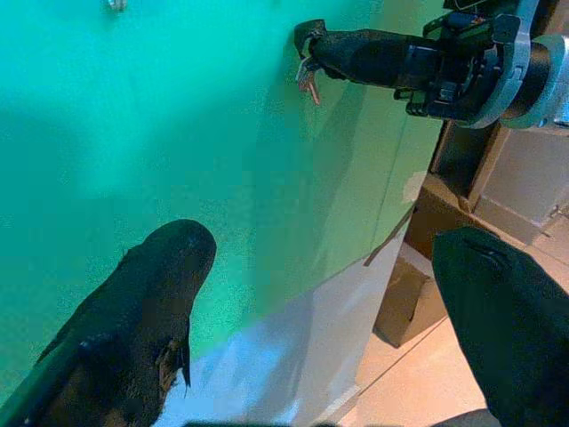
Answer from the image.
| spatial distance the point at <79, 58> to the keys located at <308, 77> | 0.132 m. |
| nearer item, the keys located at <308, 77> vs the point at <536, 236> | The keys located at <308, 77>. |
| estimated depth of the point at <401, 370> | 0.884 m. |
| the point at <374, 128> or the point at <275, 338> farther away | The point at <275, 338>. |
| the point at <79, 58>/the point at <202, 377> farther from lens | The point at <202, 377>. |
| distance the point at <285, 345> to the point at <401, 370> | 0.557 m. |
| distance camera to the point at <285, 345> | 0.456 m. |
| Euclidean the point at <374, 128>–the point at <275, 338> | 0.260 m. |
